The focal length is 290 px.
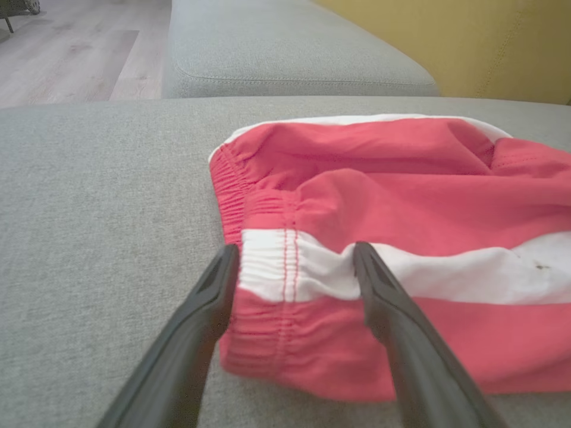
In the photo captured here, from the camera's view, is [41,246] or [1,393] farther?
[41,246]

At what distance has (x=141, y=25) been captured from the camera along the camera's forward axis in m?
2.044

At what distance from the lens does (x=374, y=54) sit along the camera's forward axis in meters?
0.609

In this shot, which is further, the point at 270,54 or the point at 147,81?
the point at 147,81

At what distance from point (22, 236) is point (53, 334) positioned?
70 mm

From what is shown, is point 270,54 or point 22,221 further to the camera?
point 270,54

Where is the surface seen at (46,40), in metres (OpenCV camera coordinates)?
(-1.346, -0.977, 1.641)

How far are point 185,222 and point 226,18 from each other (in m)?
0.683

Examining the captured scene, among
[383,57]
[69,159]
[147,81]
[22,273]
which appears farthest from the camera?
[147,81]

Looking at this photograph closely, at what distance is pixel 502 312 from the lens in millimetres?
118

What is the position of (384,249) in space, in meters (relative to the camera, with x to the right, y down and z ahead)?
(0.039, 0.014, 0.112)

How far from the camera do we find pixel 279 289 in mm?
91

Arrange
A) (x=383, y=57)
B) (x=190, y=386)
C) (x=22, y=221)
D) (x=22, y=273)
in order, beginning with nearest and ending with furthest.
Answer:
(x=190, y=386) < (x=22, y=273) < (x=22, y=221) < (x=383, y=57)

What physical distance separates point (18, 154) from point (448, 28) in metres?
0.777

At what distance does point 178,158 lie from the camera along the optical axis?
0.719ft

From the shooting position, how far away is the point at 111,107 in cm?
29.3

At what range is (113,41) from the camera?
5.599ft

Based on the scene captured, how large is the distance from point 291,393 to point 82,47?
206.8cm

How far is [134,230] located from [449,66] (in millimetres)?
725

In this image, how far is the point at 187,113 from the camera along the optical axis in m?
0.287

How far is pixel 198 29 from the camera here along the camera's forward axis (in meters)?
0.632

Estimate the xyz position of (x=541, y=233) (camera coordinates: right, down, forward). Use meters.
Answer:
(0.134, 0.010, 0.144)

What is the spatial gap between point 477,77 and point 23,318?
76.2 cm
